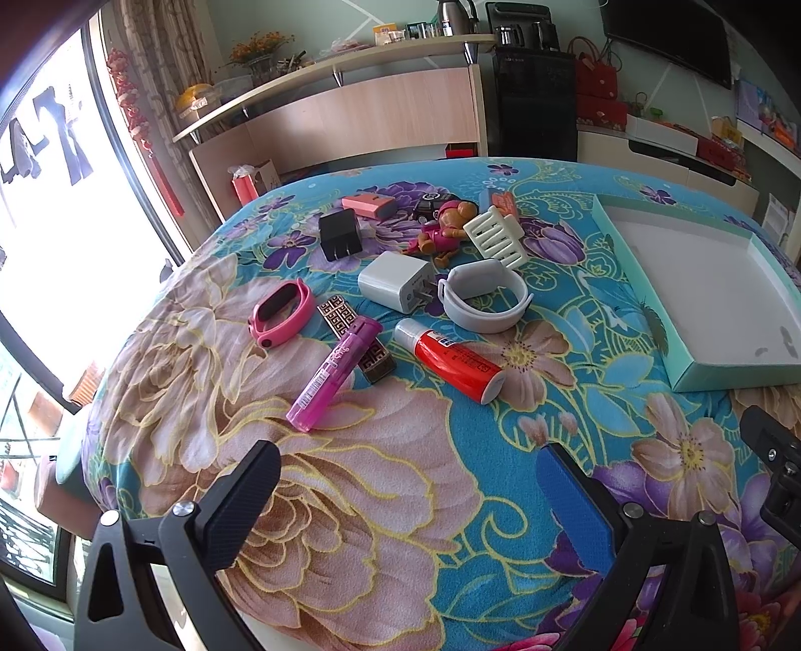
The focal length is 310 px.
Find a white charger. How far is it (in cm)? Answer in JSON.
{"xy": [395, 281], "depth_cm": 21.1}
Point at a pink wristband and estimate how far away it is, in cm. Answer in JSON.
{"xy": [281, 312], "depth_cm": 25.2}
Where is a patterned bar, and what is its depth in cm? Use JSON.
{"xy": [378, 364], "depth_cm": 18.4}
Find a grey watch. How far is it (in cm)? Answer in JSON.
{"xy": [483, 296], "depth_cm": 22.2}
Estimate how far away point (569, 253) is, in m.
0.243
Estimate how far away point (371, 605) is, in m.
0.109
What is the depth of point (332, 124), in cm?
118.4
